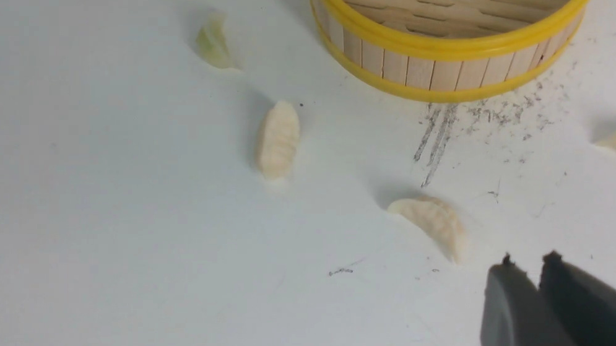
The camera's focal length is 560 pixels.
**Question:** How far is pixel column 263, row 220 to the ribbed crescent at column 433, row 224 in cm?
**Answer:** Around 12.0cm

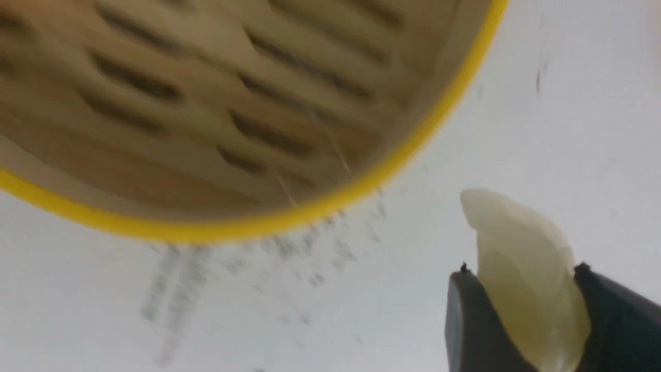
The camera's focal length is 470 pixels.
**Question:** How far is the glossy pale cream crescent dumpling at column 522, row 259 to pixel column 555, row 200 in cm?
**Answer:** Around 14.3cm

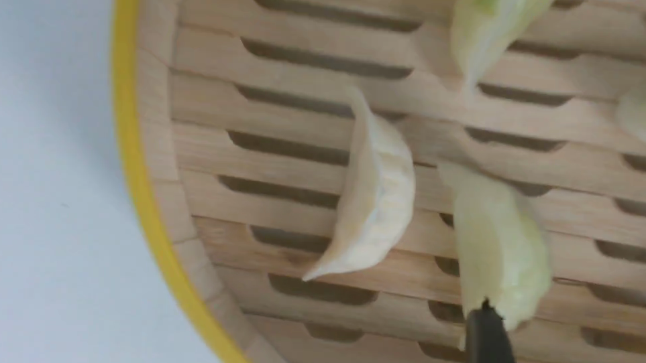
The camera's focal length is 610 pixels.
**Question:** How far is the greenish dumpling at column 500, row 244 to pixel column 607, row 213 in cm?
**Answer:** Around 3.8cm

